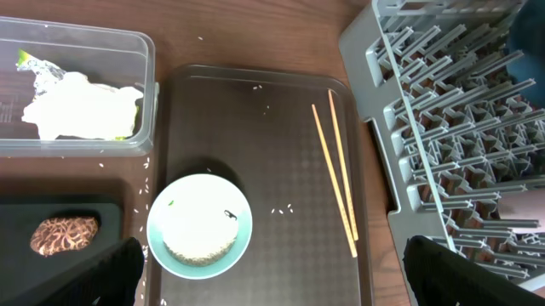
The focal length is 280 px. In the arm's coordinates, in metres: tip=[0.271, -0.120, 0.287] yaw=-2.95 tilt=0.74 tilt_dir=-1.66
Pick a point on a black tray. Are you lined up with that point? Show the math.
Black tray: at (239, 127)
Where the gripper would land, going straight down: (217, 230)
Gap right in the image ~ 0.022 m
Gap up in the image ~ 0.145 m
Image right, in the arm's axes = (cos(yaw), sin(yaw)) = (cos(-2.95), sin(-2.95)) = (-0.982, -0.190)
Image up, in the arm's axes = (-sin(yaw), cos(yaw)) = (0.190, -0.982)
Move = gap right * image right + gap up * image up = 0.022 * (-0.982, -0.190) + 0.145 * (0.190, -0.982) = (0.006, -0.147) m
Goal = tip + move = (0.271, -0.120) + (0.006, -0.147) = (0.277, -0.267) m
Length of the move = sqrt(0.006**2 + (-0.147)**2) = 0.147 m
Lined up (within 0.02 m)? 0.147 >= 0.02, so no
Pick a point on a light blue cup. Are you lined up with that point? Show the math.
Light blue cup: at (201, 189)
Where the gripper would land, going straight down: (217, 230)
Gap right in the image ~ -0.025 m
Gap up in the image ~ 0.051 m
Image right, in the arm's axes = (cos(yaw), sin(yaw)) = (cos(-2.95), sin(-2.95)) = (-0.982, -0.190)
Image up, in the arm's axes = (-sin(yaw), cos(yaw)) = (0.190, -0.982)
Move = gap right * image right + gap up * image up = -0.025 * (-0.982, -0.190) + 0.051 * (0.190, -0.982) = (0.034, -0.045) m
Goal = tip + move = (0.271, -0.120) + (0.034, -0.045) = (0.305, -0.165) m
Length of the move = sqrt(0.034**2 + (-0.045)**2) = 0.056 m
Lined up (within 0.02 m)? 0.056 >= 0.02, so no
